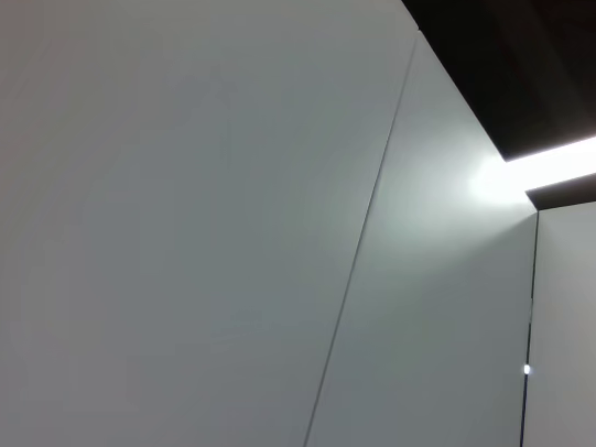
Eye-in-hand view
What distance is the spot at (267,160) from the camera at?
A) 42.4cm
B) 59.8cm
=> B) 59.8cm
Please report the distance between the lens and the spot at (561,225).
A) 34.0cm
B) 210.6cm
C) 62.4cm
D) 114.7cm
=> D) 114.7cm
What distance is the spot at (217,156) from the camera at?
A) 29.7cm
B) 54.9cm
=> B) 54.9cm
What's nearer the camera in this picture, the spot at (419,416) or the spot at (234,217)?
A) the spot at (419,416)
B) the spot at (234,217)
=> B) the spot at (234,217)
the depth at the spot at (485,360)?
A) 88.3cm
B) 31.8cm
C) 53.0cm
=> A) 88.3cm
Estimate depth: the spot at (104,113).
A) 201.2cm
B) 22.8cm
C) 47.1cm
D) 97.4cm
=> C) 47.1cm
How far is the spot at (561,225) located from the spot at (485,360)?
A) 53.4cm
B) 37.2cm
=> B) 37.2cm
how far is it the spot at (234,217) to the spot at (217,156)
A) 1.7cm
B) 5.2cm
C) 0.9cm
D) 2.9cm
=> B) 5.2cm
